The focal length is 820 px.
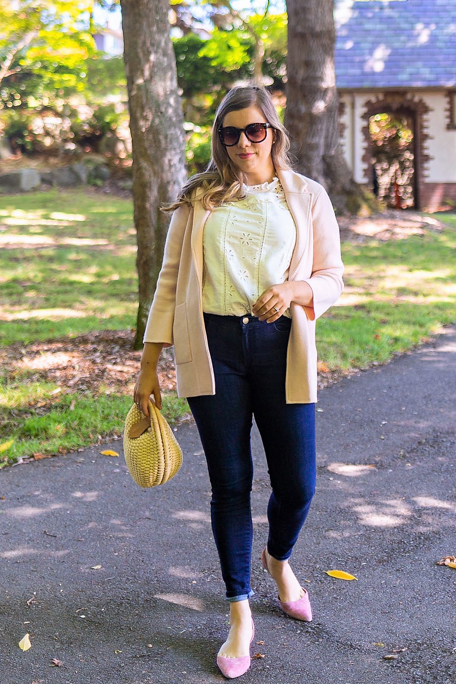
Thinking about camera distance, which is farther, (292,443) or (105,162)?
(105,162)

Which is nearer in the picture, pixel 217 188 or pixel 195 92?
pixel 217 188

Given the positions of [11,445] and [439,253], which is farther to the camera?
[439,253]

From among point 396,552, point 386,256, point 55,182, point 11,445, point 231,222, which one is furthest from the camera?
point 55,182

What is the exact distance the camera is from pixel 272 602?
3584 mm

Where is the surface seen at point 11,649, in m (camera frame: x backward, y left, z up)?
(-3.24, 0.84, -1.19)

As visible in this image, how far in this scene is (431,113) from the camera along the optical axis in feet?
74.7

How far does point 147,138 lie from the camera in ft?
23.1

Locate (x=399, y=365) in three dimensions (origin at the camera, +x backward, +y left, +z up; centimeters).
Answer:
(-752, -156, -21)

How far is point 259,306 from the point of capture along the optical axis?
286 cm

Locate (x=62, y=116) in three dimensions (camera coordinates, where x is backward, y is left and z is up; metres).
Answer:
(-23.75, 4.81, 6.56)

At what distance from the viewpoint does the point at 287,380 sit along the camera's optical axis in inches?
116

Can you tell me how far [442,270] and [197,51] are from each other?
13.7 meters

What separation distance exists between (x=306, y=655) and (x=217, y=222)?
166 cm

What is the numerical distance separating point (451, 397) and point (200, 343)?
13.4ft

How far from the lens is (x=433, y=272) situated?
11.9 m

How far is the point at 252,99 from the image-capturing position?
2958 mm

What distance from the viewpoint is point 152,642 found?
328cm

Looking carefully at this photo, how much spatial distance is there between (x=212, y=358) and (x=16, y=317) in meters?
6.66

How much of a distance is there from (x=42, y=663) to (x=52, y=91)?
2285cm

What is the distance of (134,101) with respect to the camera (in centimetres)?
703

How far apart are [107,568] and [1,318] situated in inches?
229

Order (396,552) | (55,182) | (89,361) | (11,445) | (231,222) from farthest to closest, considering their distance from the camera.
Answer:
(55,182), (89,361), (11,445), (396,552), (231,222)
